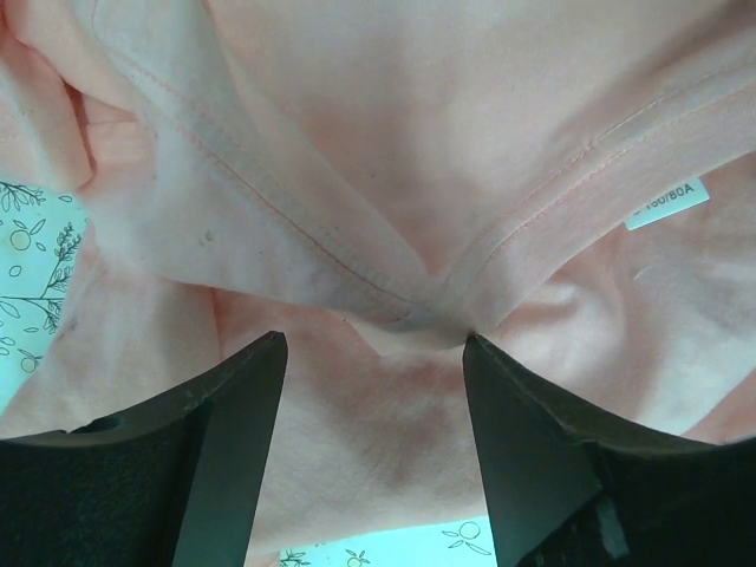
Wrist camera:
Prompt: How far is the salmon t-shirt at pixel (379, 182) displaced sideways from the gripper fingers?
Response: About 0.3 centimetres to the right, I think.

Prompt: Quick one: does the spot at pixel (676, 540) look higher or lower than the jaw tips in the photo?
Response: The spot at pixel (676, 540) is lower in the photo.

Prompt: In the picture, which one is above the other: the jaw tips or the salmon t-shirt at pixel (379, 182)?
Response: The salmon t-shirt at pixel (379, 182) appears above the jaw tips in the picture.

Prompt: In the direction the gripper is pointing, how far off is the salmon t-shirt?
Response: Roughly 5.0 centimetres ahead of the tips.

